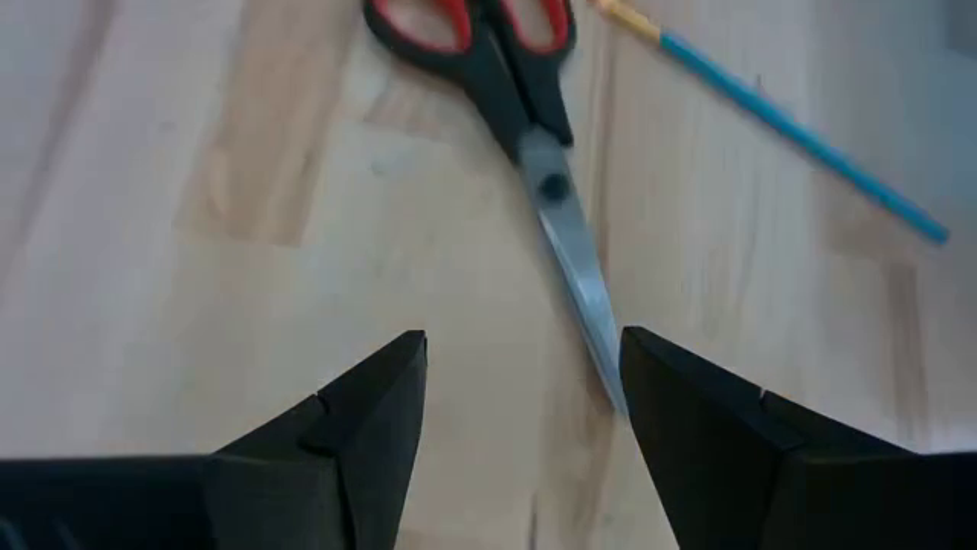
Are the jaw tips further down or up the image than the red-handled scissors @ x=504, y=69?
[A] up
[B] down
[B] down
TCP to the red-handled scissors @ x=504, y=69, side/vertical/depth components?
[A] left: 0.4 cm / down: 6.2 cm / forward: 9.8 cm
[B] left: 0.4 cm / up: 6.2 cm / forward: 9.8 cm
[B] left: 0.4 cm / up: 6.2 cm / forward: 9.8 cm
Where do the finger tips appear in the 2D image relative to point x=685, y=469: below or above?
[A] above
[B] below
[A] above
